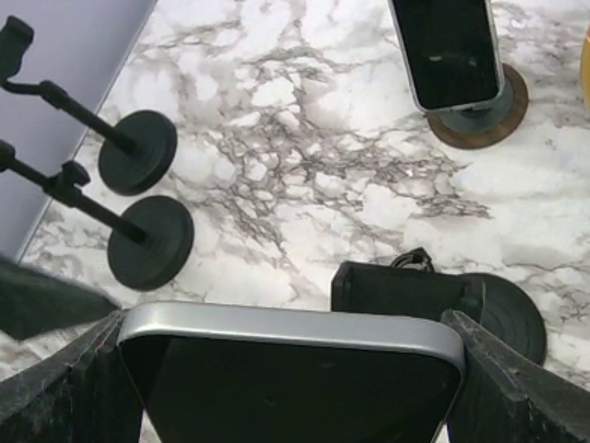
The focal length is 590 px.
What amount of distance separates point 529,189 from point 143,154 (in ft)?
1.456

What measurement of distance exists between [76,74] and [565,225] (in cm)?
66.7

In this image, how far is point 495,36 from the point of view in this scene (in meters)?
0.460

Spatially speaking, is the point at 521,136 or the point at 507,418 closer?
the point at 507,418

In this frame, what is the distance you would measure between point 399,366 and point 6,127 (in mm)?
776

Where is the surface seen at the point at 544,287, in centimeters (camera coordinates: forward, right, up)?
(47.1, 20.3, -5.3)

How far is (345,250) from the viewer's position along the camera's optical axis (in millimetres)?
565

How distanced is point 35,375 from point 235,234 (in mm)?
533

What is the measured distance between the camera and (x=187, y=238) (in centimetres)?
65.1

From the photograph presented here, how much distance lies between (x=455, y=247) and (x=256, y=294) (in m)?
0.201

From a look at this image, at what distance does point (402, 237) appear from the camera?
0.544 m

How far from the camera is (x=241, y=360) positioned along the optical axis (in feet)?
0.408

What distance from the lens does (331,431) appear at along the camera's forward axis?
0.143 metres

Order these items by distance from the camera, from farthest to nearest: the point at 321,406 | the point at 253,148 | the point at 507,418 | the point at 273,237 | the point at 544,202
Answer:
the point at 253,148, the point at 273,237, the point at 544,202, the point at 321,406, the point at 507,418

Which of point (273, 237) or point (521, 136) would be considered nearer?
point (521, 136)

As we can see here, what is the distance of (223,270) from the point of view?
2.040ft

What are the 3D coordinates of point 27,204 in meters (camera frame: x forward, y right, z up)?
(0.824, -0.367, 0.023)

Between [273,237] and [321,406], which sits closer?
[321,406]

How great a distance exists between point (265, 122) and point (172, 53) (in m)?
0.205

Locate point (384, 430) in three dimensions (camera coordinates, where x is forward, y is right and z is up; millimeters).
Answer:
(141, 22, -51)

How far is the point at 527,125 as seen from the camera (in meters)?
0.529

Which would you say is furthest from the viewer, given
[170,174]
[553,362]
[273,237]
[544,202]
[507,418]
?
[170,174]

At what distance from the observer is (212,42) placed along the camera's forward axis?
761mm
